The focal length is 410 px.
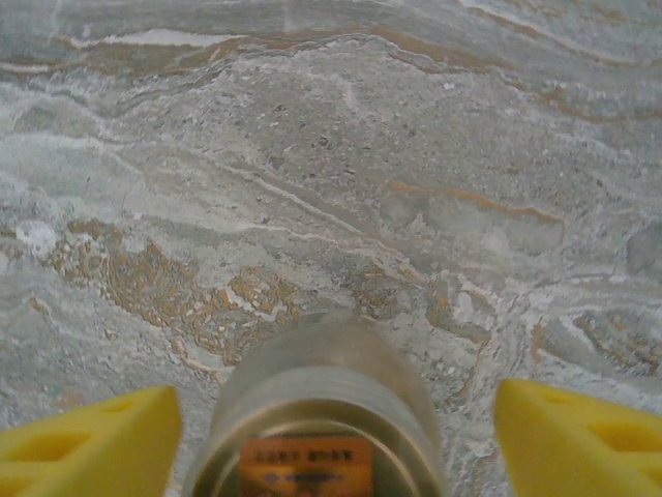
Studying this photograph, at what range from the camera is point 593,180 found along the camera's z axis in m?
0.153

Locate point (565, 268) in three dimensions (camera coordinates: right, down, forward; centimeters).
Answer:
(8.7, 0.7, 15.0)

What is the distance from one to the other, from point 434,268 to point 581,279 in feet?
0.180

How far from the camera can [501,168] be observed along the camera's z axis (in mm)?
155

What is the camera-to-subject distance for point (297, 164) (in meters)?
0.157

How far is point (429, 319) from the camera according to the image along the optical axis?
0.494ft

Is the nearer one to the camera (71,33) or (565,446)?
(565,446)

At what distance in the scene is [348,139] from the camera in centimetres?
15.7

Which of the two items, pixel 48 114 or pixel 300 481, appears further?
pixel 48 114

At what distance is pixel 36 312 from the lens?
15.5 centimetres

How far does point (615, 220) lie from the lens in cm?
15.1

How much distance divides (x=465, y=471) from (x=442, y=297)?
63 millimetres

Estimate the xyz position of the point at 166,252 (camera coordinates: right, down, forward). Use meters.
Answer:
(-0.064, 0.001, 0.156)

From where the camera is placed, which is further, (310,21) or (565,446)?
(310,21)

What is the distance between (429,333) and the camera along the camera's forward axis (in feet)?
0.492

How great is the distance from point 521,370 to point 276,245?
102 mm

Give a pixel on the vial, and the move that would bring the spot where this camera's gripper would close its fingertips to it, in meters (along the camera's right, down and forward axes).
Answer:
[321,409], offset (-0.003, -0.012, -0.035)
